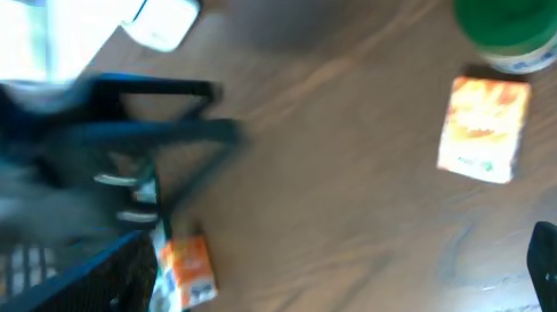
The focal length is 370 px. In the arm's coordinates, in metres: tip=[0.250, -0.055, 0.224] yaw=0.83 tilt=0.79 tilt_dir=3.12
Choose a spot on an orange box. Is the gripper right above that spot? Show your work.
Orange box: at (489, 101)
Spot straight below the gripper: (501, 202)
Gap right in the picture: about 0.001 m
Gap up in the picture: about 0.076 m
Picture right, in the arm's axes = (cos(yaw), sin(yaw)) = (cos(0.83), sin(0.83)) = (0.675, 0.738)
Picture up, in the arm's axes = (-sin(yaw), cos(yaw)) = (-0.738, 0.675)
Move = gap right * picture right + gap up * picture up = 0.001 * (0.675, 0.738) + 0.076 * (-0.738, 0.675) = (-0.055, 0.052) m
Goal = tip + move = (0.250, -0.055) + (-0.055, 0.052) = (0.195, -0.003) m
Distance to move = sqrt((-0.055)^2 + 0.052^2) = 0.076 m
Lined up (within 0.02 m)? 0.076 >= 0.02, so no
